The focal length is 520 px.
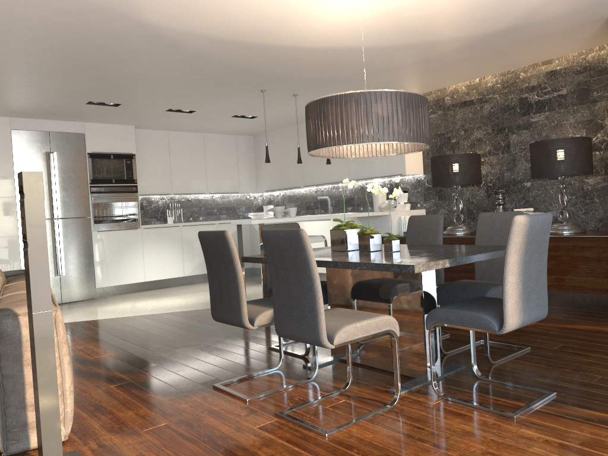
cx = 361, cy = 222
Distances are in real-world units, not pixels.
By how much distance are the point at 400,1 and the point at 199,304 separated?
14.3ft

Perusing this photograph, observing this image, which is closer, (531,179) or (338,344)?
(338,344)

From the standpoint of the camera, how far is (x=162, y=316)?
5.70 meters

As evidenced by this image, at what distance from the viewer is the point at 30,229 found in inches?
84.0

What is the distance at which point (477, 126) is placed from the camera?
21.0 feet

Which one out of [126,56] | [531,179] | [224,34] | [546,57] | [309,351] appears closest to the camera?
[309,351]

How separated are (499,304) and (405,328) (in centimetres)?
63

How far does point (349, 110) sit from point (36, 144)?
5.81 meters

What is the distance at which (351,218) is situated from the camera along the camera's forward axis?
714 cm

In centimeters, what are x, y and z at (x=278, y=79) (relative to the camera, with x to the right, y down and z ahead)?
(-89, -155, 565)

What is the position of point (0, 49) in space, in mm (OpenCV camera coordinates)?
(-2920, -1401, 4225)

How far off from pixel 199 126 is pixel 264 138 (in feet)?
4.40

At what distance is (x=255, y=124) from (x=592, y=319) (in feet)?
19.2

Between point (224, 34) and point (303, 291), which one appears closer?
point (303, 291)

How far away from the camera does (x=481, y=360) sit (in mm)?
3446

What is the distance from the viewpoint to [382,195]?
141 inches

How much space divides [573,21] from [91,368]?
4.66 meters

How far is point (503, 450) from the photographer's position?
7.12 feet

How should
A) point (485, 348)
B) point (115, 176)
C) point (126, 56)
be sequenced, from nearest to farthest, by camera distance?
point (485, 348) < point (126, 56) < point (115, 176)

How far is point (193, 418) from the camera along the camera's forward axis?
8.93ft

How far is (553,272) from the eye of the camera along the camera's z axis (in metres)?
5.04

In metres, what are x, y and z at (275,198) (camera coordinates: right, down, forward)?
(-1.60, -0.46, 9.68)

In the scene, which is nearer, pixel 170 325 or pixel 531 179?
pixel 170 325
